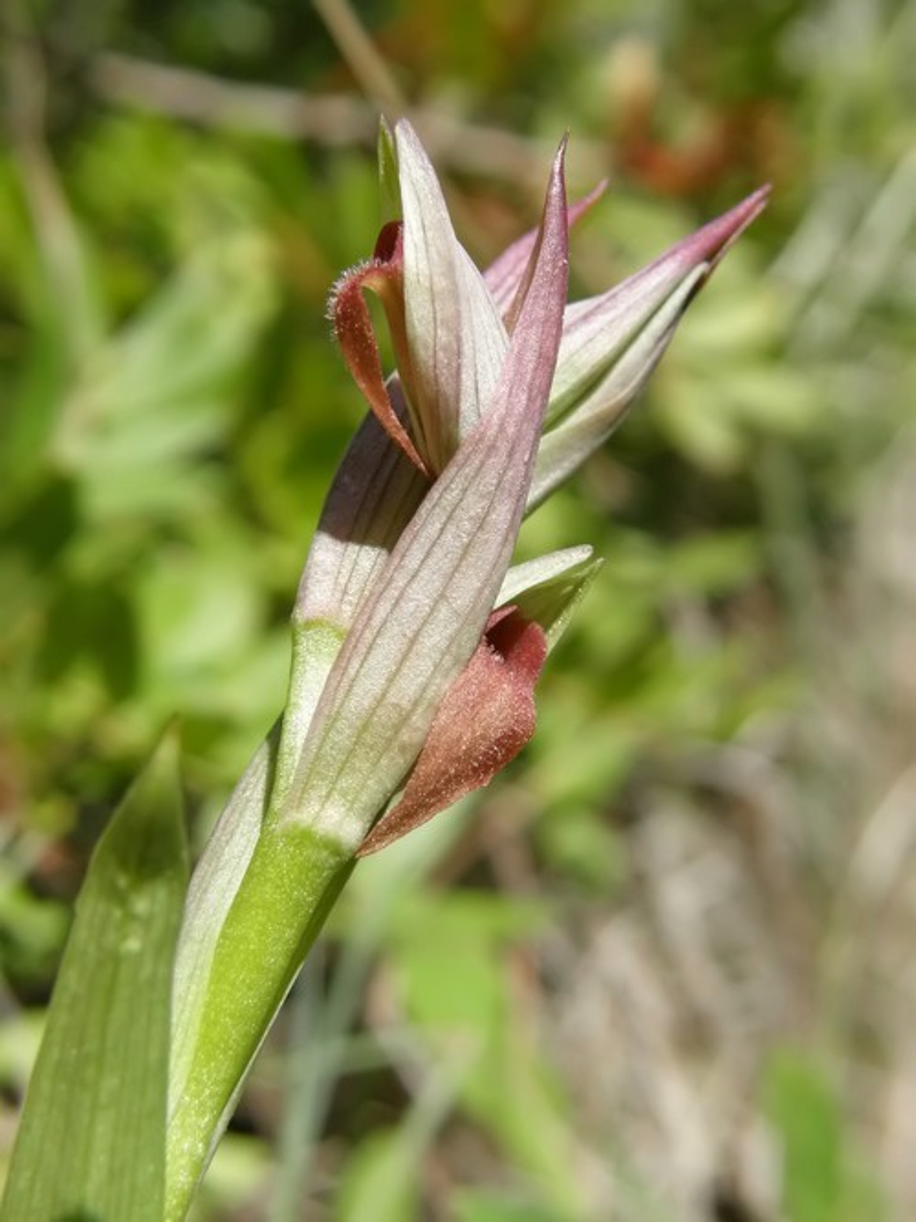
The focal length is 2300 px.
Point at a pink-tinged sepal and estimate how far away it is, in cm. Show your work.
Position in the image: (433, 578)
Endpoints: (323, 836), (559, 154)
Span in pixels = sqrt((559 - 323)^2 + (836 - 154)^2) = 722 px
Actual span ≈ 3.6 cm
Distance = focal length * actual span / span in pixels = 2300 * 3.6 / 722 = 11.5 cm
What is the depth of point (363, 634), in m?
0.116
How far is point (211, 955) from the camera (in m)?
0.115
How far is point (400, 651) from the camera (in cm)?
11.5
